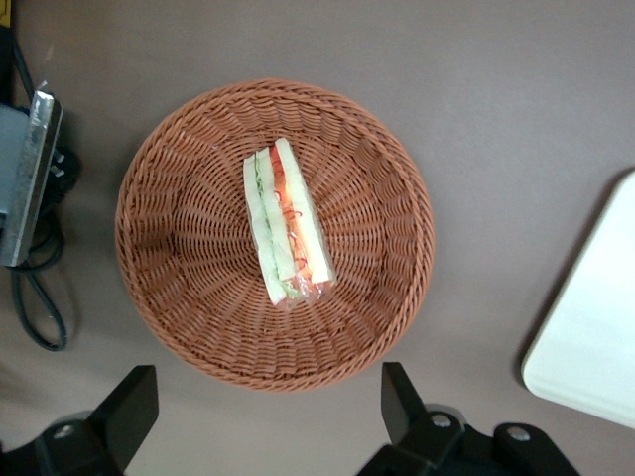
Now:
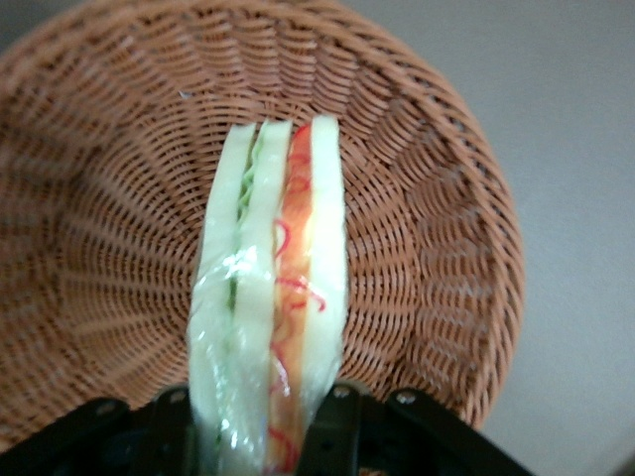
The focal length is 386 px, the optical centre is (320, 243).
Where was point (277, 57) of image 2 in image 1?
[256, 112]
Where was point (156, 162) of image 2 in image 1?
[212, 188]
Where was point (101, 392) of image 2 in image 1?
[224, 324]
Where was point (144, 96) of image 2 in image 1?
[195, 156]
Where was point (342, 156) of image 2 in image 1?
[309, 149]
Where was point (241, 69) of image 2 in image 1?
[240, 124]
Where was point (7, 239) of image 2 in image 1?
[153, 253]
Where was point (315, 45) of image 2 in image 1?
[272, 101]
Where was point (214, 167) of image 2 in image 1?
[243, 180]
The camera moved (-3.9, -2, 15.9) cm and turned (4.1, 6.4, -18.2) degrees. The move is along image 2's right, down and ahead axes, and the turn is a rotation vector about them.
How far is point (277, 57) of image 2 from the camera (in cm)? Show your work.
In image 1: (256, 112)
Lens distortion: small
Without the rotation = (256, 112) rotated by (-4.1, -6.4, 18.2) degrees = (254, 120)
Shift in y = 120 - 57 = 63 px
Pixels from centre = 120 - 243 = -123 px
Depth = (focal length × move down - pixels from centre × move ahead) / shift = (386 × (-2) - (-123) × 15.9) / 63 = (-772 - (-1955.7)) / 63 = 1183.7 / 63 = 18.8 cm
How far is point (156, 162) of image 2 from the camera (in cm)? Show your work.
In image 1: (212, 188)
Lens distortion: small
Without the rotation = (212, 188) rotated by (-4.1, -6.4, 18.2) degrees = (185, 176)
Shift in x = 185 - 156 = 29 px
Pixels from centre = 185 - 320 = -135 px
Depth = (focal length × move right - pixels from centre × move ahead) / shift = (386 × (-3.9) - (-135) × 15.9) / 29 = (-1505.4 - (-2146.5)) / 29 = 641.1 / 29 = 22.1 cm
